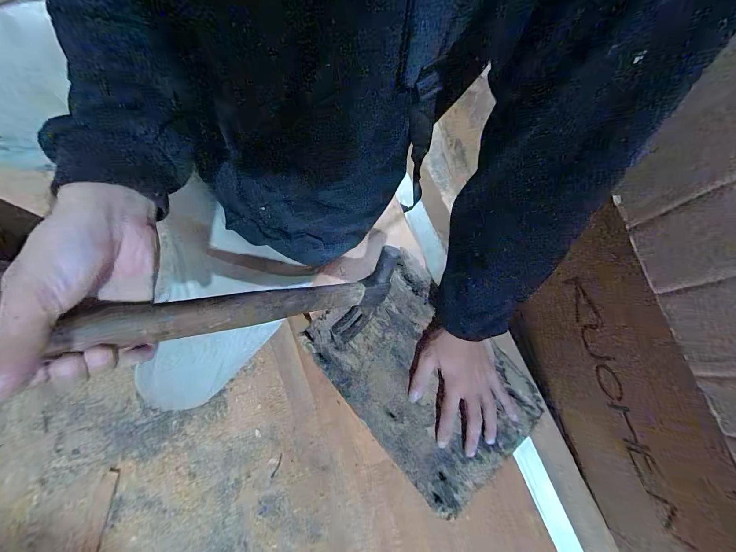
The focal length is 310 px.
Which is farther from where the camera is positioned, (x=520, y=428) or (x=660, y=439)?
(x=520, y=428)

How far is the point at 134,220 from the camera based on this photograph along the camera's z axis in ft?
0.712

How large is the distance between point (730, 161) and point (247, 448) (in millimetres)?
780

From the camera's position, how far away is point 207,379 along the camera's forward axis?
1.332 ft

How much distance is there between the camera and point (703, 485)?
0.298 metres

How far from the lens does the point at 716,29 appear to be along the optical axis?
14.1 cm

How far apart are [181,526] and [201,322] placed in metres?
0.611

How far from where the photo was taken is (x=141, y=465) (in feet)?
2.075

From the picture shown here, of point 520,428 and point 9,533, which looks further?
point 9,533

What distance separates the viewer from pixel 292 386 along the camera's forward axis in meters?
0.552

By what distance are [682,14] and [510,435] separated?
1.358 feet

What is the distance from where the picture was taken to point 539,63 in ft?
0.769

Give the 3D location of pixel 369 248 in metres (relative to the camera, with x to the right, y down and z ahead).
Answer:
(0.002, -0.044, 0.492)

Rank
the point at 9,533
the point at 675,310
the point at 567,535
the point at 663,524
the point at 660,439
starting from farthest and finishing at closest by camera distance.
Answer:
the point at 9,533 > the point at 567,535 > the point at 663,524 > the point at 660,439 > the point at 675,310

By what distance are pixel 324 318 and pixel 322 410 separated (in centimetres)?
17.1

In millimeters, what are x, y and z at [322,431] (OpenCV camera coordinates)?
(-74, 255, 515)

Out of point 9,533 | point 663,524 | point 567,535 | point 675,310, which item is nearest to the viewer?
point 675,310

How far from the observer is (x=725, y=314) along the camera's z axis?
0.238 m

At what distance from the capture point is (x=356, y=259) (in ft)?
1.606

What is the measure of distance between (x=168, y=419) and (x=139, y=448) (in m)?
0.080

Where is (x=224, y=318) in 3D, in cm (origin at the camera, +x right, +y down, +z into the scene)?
(-12.1, 3.5, 26.4)

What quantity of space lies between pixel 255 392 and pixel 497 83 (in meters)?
0.670

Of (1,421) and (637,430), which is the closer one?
(637,430)
